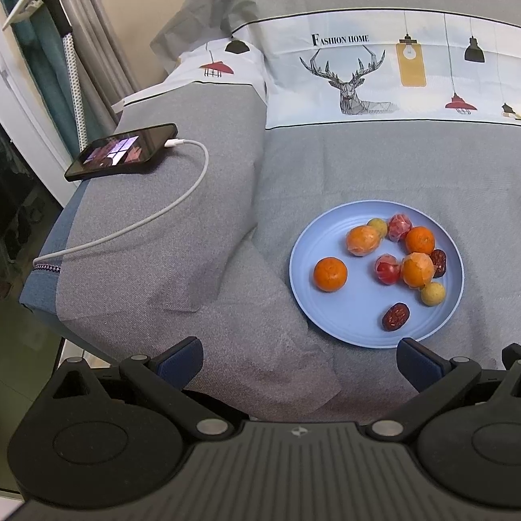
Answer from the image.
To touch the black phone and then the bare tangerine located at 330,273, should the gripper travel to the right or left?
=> right
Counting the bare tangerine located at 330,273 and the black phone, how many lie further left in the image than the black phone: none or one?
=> none
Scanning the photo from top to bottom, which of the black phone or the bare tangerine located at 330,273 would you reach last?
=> the bare tangerine
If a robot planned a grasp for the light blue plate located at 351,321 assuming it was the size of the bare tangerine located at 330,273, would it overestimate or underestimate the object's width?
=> underestimate
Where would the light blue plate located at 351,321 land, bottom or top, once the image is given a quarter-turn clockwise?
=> bottom
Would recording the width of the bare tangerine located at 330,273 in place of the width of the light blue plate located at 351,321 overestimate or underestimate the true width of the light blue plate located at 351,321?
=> underestimate
